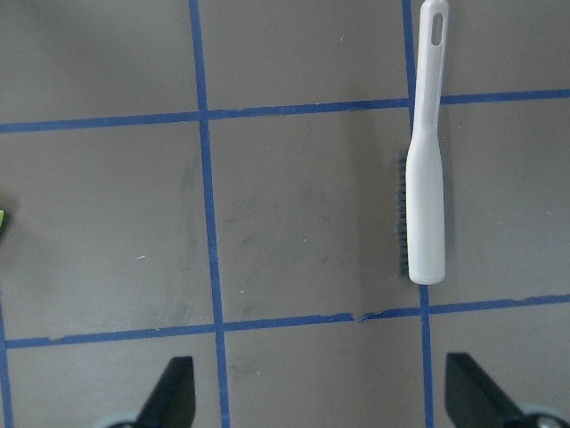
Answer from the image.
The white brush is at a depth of 0.415 metres.
